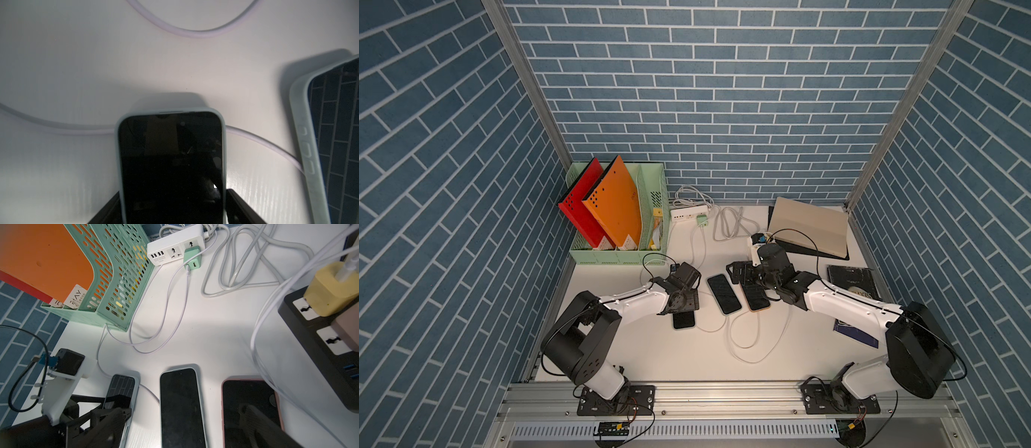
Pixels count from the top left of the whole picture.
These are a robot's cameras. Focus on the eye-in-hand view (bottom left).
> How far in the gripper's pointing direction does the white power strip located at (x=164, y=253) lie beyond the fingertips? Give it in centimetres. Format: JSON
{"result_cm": 35.3}
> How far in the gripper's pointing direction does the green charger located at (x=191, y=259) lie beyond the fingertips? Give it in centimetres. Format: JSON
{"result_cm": 30.8}
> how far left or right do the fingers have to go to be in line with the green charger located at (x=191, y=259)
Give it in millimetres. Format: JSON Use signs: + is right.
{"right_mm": 25}
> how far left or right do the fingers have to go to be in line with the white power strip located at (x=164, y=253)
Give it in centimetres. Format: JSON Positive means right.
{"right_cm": -4.5}
